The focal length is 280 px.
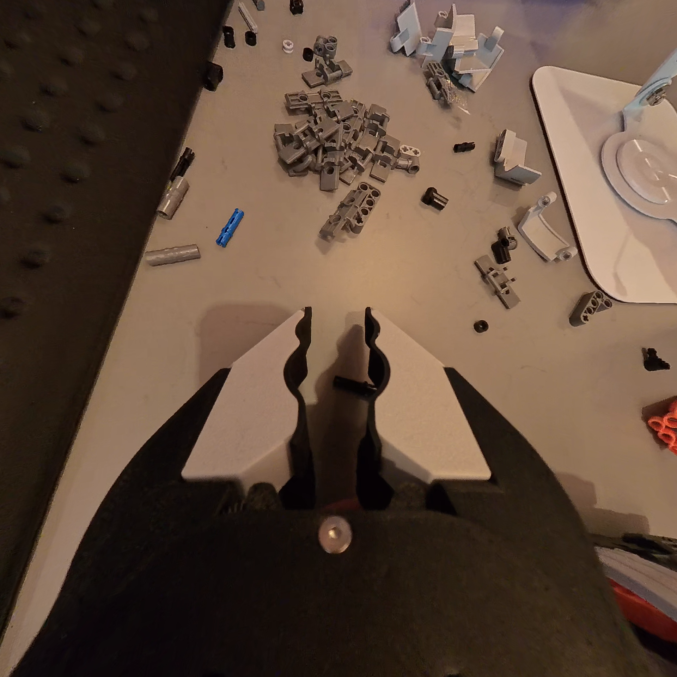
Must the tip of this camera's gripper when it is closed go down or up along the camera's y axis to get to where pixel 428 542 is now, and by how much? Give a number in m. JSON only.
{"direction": "down", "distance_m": 0.050}

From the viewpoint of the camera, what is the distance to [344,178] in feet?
0.596

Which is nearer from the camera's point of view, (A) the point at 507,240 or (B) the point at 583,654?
(B) the point at 583,654

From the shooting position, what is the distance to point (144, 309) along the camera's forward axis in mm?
140

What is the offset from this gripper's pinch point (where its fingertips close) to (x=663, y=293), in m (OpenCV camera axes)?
(0.243, -0.019, 0.060)

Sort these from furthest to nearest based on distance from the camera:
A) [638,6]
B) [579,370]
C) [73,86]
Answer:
[638,6] → [579,370] → [73,86]

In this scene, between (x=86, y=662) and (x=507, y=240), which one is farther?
(x=507, y=240)

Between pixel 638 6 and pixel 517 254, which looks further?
pixel 638 6

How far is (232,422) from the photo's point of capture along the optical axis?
7.4 centimetres

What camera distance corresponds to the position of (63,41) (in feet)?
0.469

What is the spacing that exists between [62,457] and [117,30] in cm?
21.6

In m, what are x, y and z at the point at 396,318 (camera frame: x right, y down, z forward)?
(0.034, -0.012, 0.167)

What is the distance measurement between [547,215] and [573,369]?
0.379 feet

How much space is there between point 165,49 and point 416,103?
0.167m

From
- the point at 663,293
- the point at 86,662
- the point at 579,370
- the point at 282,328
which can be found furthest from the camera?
the point at 663,293

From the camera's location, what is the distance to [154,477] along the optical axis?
0.061 meters

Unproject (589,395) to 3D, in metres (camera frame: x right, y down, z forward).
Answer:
(0.160, 0.036, 0.181)

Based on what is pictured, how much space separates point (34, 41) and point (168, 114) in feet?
0.211

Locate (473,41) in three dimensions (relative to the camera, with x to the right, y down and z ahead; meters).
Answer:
(0.106, -0.234, 0.224)

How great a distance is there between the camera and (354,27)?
222 mm

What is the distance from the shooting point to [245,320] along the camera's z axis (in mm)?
149

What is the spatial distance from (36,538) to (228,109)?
238mm

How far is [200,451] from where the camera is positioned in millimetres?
67

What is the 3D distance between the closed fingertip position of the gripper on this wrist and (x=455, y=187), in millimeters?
134

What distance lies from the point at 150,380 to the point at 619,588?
0.655ft

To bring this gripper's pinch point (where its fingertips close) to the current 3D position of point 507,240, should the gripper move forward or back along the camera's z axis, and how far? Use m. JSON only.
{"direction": "forward", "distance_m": 0.037}

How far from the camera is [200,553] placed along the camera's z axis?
0.154ft
